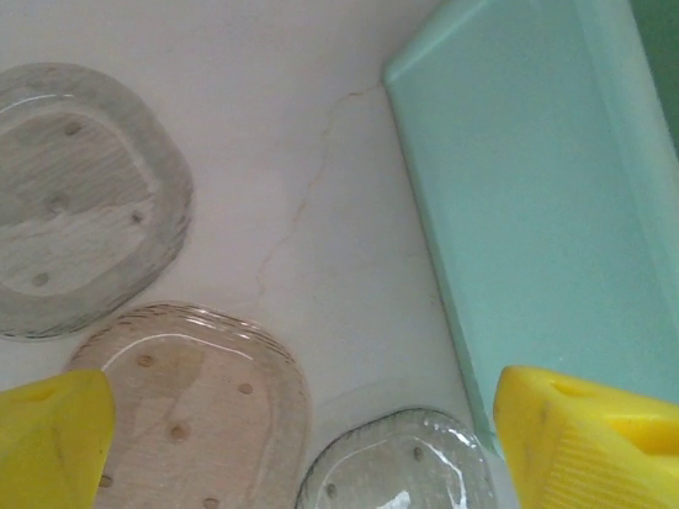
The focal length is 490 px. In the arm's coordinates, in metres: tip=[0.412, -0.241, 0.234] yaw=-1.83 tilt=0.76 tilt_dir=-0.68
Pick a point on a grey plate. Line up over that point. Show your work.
Grey plate: at (42, 195)
Where the gripper would land: (176, 349)
Gap right in the picture ≈ -0.080 m
Gap up in the picture ≈ 0.088 m
Picture right, in the arm's axes = (cos(yaw), sin(yaw)) = (cos(-1.83), sin(-1.83)) = (-0.256, -0.967)
Picture up, in the arm's axes = (-sin(yaw), cos(yaw)) = (0.967, -0.256)
Move = gap right * picture right + gap up * picture up = -0.080 * (-0.256, -0.967) + 0.088 * (0.967, -0.256) = (0.106, 0.055) m
New position = tip + move = (0.412, -0.241) + (0.106, 0.055) = (0.518, -0.186) m
Length of the move = sqrt(0.106^2 + 0.055^2) = 0.119 m
Already lined up (within 0.02 m)? 0.119 >= 0.02, so no
